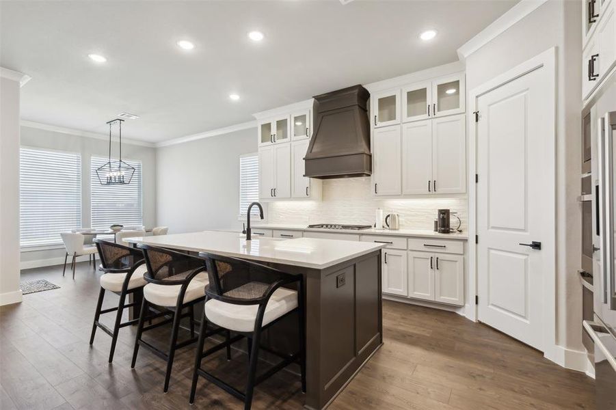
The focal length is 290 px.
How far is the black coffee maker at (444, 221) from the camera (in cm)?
356.4
